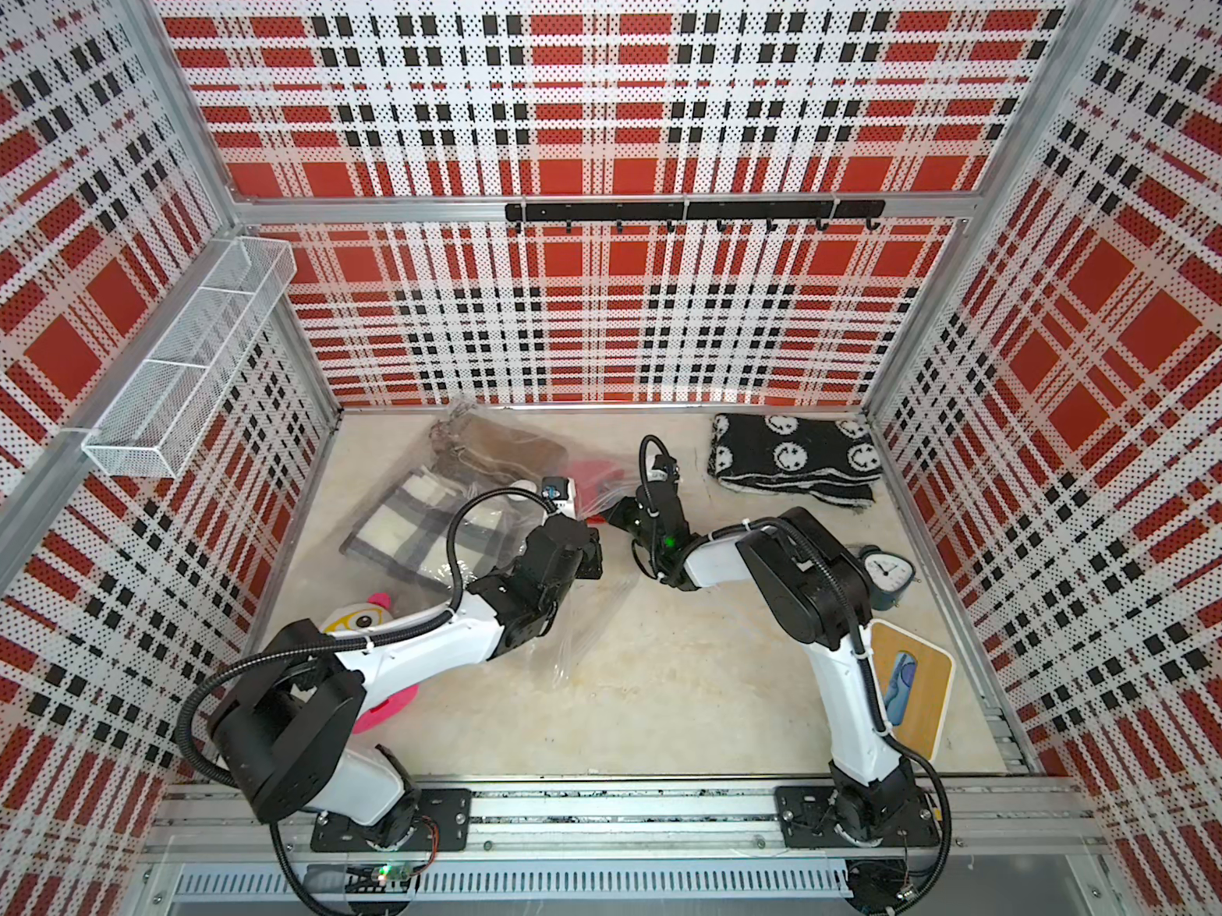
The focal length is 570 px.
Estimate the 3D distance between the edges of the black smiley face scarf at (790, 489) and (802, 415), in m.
0.17
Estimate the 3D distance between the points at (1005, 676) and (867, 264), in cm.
71.8
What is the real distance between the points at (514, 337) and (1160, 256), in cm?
94.2
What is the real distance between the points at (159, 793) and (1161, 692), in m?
1.25
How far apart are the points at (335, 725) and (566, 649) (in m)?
0.41
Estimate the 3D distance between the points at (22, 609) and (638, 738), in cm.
73.8
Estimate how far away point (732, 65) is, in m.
0.78
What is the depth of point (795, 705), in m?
0.85
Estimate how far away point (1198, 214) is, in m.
0.61
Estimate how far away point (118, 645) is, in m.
0.70
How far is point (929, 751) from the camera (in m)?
0.75
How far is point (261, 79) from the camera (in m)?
0.78
